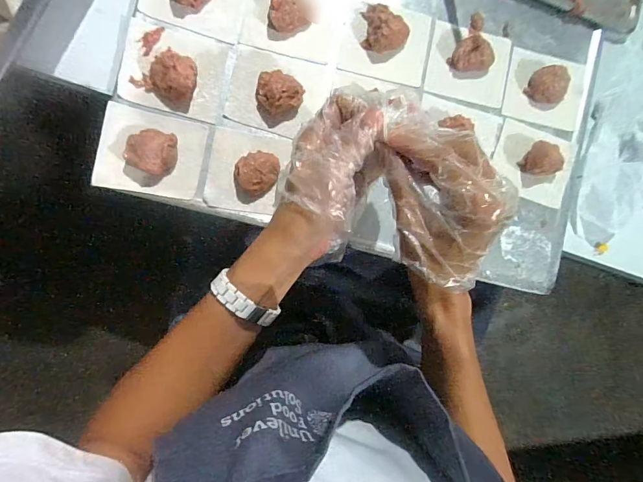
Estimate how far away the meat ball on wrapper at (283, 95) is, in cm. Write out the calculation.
Edge pixels: (255, 92), (304, 92)
Physical span ≈ 4.5 cm
Span in the image = 304 - 255 = 49 px
Focal length ≈ 370 px
Distance = focal length · physical span / span in the image = 370 · 4.5 / 49 = 34.0 cm
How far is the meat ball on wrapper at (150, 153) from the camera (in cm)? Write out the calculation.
Edge pixels: (123, 154), (178, 154)
Physical span ≈ 4.7 cm
Span in the image = 178 - 123 = 55 px
Distance = focal length · physical span / span in the image = 370 · 4.7 / 55 = 31.6 cm
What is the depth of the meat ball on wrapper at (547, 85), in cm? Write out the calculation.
Edge pixels: (523, 89), (568, 89)
Physical span ≈ 4.6 cm
Span in the image = 568 - 523 = 45 px
Distance = focal length · physical span / span in the image = 370 · 4.6 / 45 = 37.8 cm
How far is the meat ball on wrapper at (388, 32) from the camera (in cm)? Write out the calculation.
Edge pixels: (381, 4), (381, 54)
Physical span ≈ 4.8 cm
Span in the image = 54 - 4 = 50 px
Distance = focal length · physical span / span in the image = 370 · 4.8 / 50 = 35.5 cm
